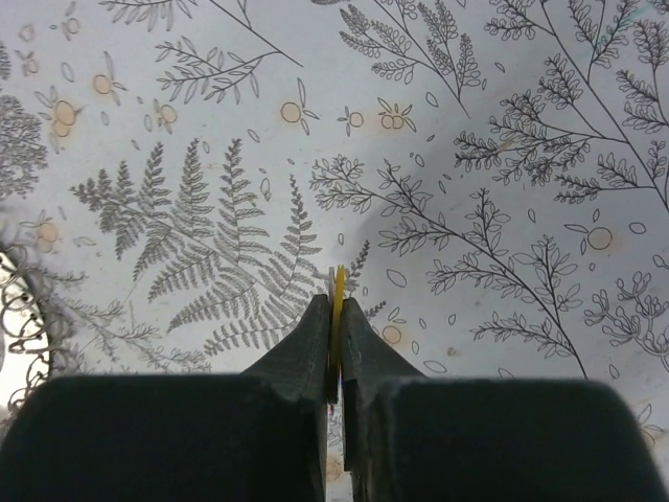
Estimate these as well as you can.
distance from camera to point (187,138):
180 mm.
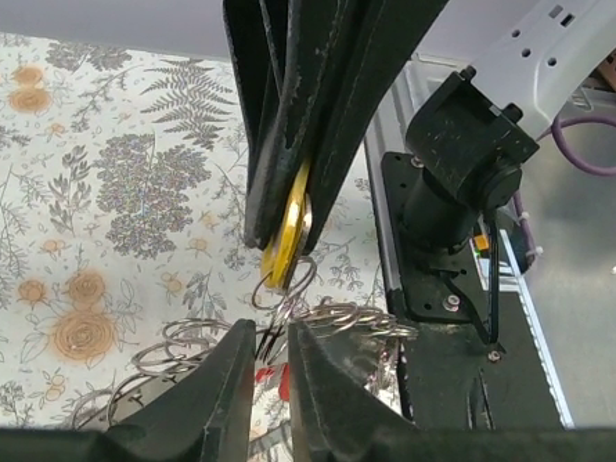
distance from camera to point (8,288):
391 mm.
